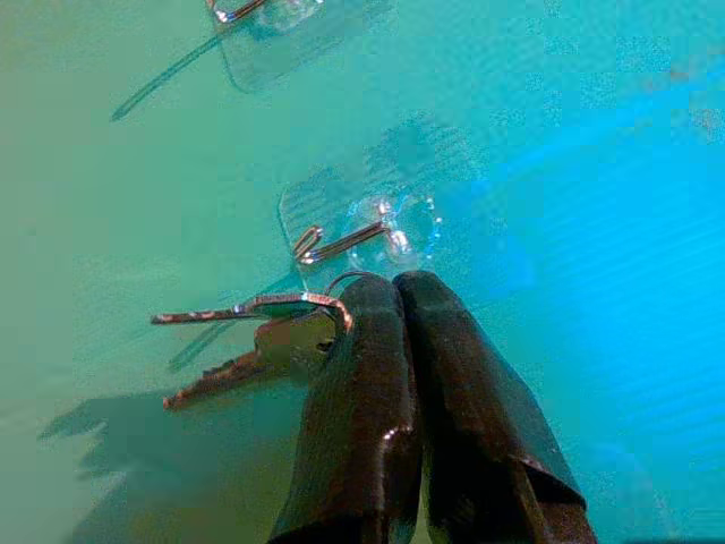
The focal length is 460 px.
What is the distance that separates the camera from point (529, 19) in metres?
0.134

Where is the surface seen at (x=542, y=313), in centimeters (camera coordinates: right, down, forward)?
(4.7, 1.2, 11.9)

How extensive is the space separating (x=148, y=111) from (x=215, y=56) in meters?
0.032

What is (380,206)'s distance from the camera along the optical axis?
0.137 metres

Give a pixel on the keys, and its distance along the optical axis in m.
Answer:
[287, 347], 0.123 m

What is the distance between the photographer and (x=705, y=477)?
0.333 ft

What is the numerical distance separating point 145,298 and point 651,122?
156 mm

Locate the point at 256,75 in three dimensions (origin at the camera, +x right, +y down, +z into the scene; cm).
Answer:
(-3.7, -6.7, 16.1)

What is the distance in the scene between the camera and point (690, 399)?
105 millimetres

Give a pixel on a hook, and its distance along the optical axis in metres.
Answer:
[346, 241], 0.136 metres

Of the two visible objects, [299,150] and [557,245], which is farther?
[299,150]

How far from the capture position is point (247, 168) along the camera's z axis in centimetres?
15.5

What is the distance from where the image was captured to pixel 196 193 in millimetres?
158

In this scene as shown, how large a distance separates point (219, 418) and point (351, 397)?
79 mm

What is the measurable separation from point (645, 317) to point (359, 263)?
0.245 feet

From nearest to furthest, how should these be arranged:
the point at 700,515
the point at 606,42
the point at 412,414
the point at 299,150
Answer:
the point at 412,414, the point at 700,515, the point at 606,42, the point at 299,150

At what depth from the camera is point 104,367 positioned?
145mm

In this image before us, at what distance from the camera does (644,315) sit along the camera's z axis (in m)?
0.112

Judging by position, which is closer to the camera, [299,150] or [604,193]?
[604,193]
